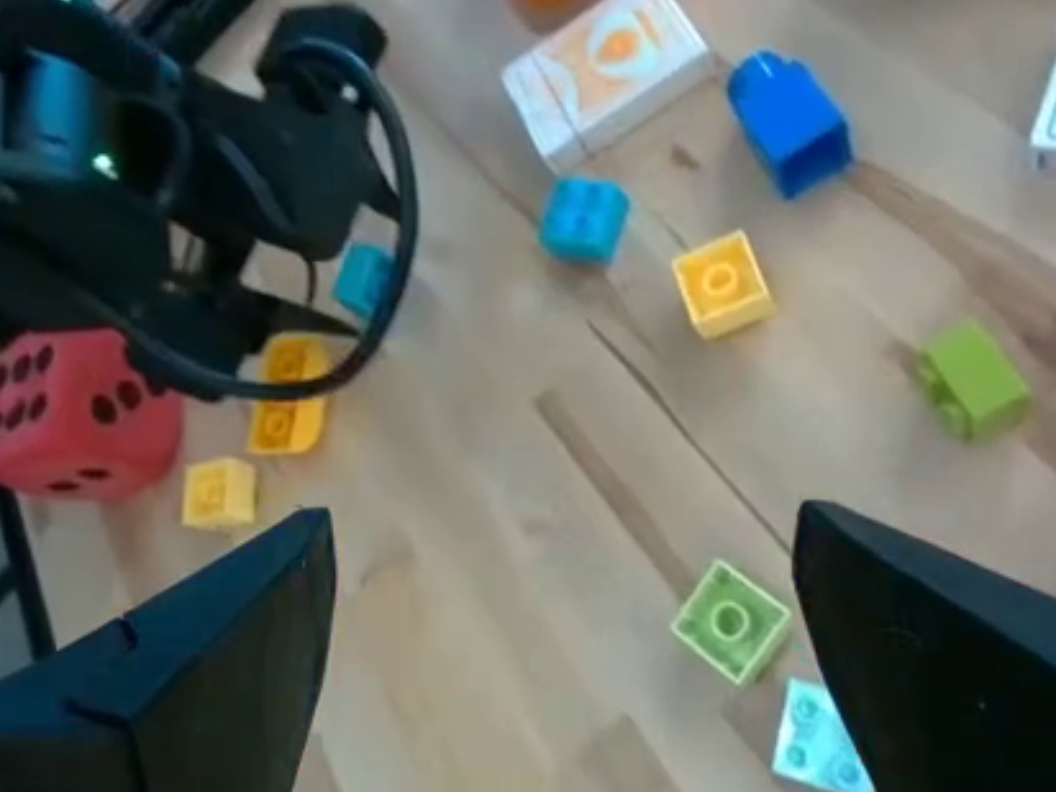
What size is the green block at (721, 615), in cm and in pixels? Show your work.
Actual size ≈ 3.5 cm
Edges: (693, 594), (773, 654)
Apparent size = √((773 − 693)² + (654 − 594)²) = 100 px
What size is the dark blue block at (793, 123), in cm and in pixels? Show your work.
Actual size ≈ 6.0 cm
Edges: (754, 55), (824, 177)
Apparent size = √((824 − 754)² + (177 − 55)²) = 141 px
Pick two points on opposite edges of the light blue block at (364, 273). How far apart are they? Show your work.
Actual size ≈ 3.4 cm
Edges: (350, 308), (375, 246)
Apparent size = √((375 − 350)² + (308 − 246)²) = 67 px
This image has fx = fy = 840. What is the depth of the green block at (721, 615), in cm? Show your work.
Depth = focal length × actual size ÷ apparent size = 840 × 3.5 ÷ 100 = 29.4 cm
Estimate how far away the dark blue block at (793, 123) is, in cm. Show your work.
Depth = focal length × actual size ÷ apparent size = 840 × 6.0 ÷ 141 = 35.7 cm
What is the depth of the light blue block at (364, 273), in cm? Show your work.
Depth = focal length × actual size ÷ apparent size = 840 × 3.4 ÷ 67 = 42.6 cm
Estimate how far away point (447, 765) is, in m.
0.357
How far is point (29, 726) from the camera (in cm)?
5.6
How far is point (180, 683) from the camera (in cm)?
6.4
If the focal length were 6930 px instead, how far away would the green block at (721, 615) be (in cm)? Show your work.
Depth = focal length × actual size ÷ apparent size = 6930 × 3.5 ÷ 100 = 242.6 cm
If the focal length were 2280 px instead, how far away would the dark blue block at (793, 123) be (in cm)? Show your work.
Depth = focal length × actual size ÷ apparent size = 2280 × 6.0 ÷ 141 = 97.0 cm
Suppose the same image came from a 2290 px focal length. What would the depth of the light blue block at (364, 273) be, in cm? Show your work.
Depth = focal length × actual size ÷ apparent size = 2290 × 3.4 ÷ 67 = 116.2 cm
